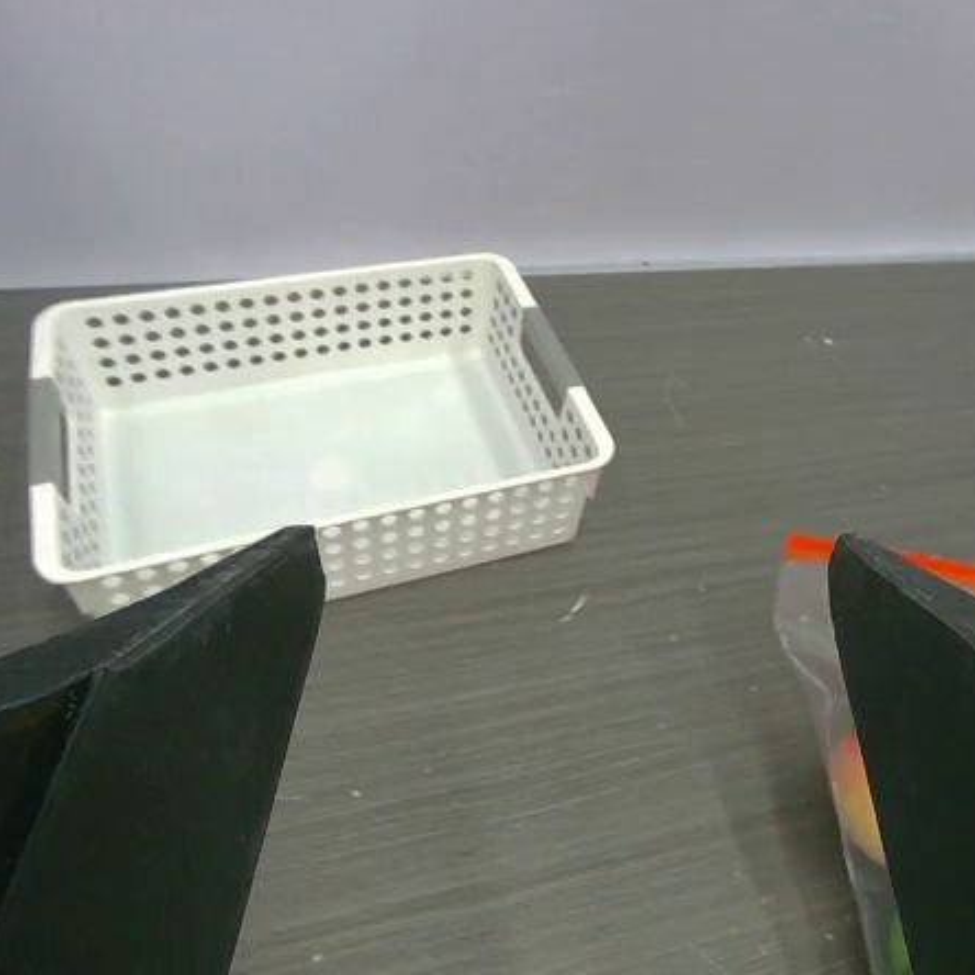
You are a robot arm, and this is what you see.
larger camera distance the white lattice basket at pixel (402, 409) or the orange-red zipper strip at pixel (802, 547)	the white lattice basket
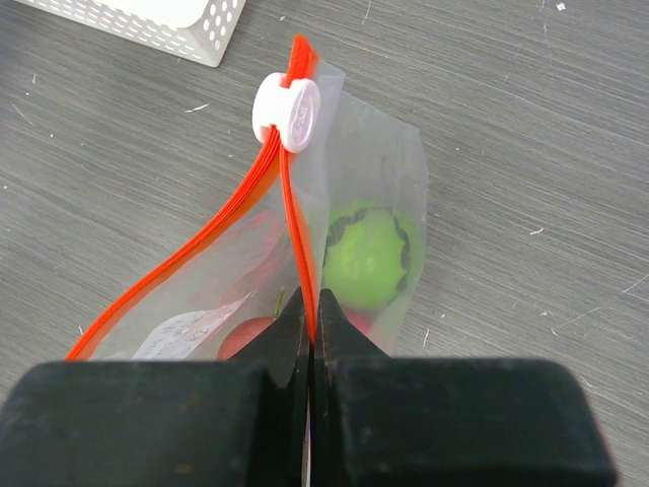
larger camera distance the basket at pixel (190, 29) or the zip-top bag at pixel (208, 294)	the zip-top bag
